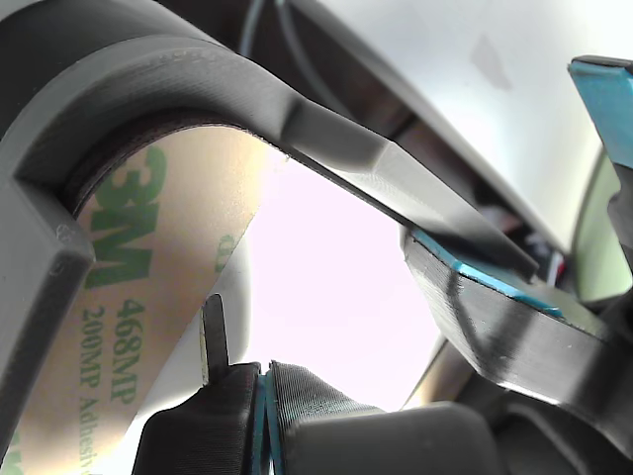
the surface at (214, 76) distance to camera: 10.8 centimeters
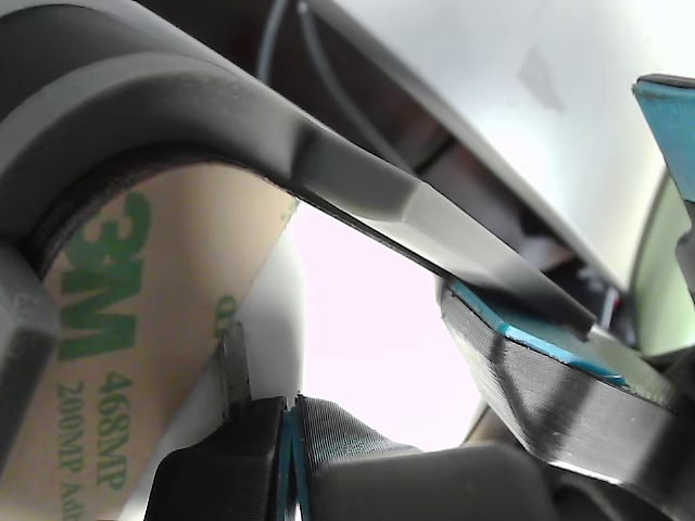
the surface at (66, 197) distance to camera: 8.8 centimeters
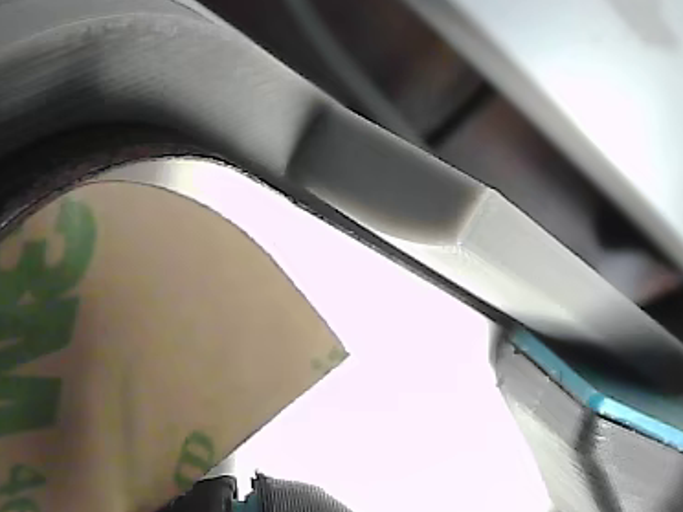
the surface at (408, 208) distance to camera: 12.4 centimeters
